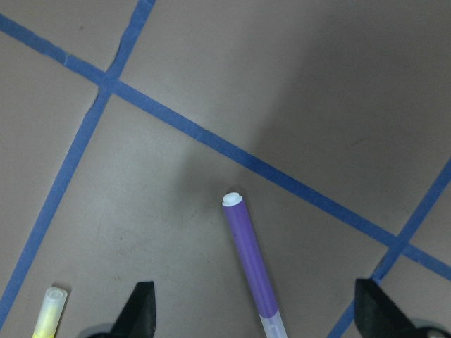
Given the gripper's current pointing direction, how far ahead of the fingertips is the purple pen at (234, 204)? I need it in centimetres. Roughly is fine. Just the number. -> 7
